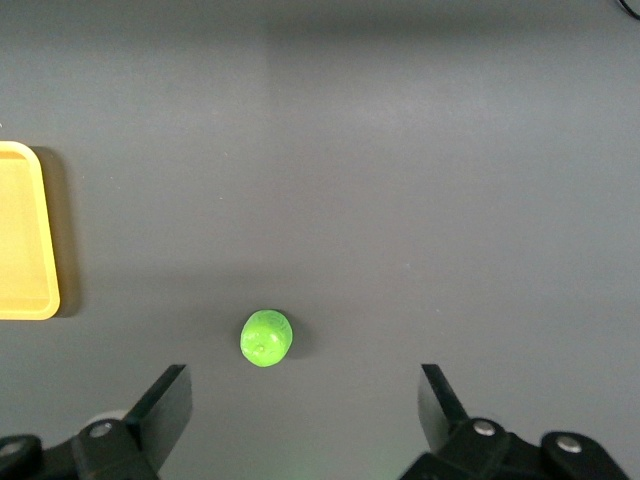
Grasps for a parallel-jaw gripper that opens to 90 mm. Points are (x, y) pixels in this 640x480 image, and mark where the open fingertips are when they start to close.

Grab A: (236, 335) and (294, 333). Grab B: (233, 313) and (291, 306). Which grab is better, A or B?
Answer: A

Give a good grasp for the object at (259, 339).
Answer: [[237, 327], [295, 348]]

